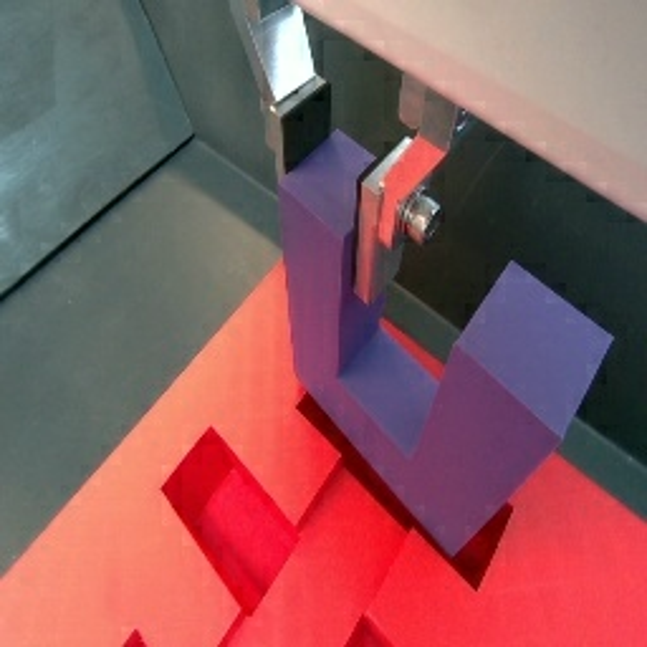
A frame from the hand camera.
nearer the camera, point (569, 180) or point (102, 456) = Point (569, 180).
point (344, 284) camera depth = 14 centimetres.
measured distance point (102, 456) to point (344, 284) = 21 centimetres.
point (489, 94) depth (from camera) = 7 centimetres.
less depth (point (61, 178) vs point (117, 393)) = Point (117, 393).
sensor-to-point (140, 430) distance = 21 centimetres.
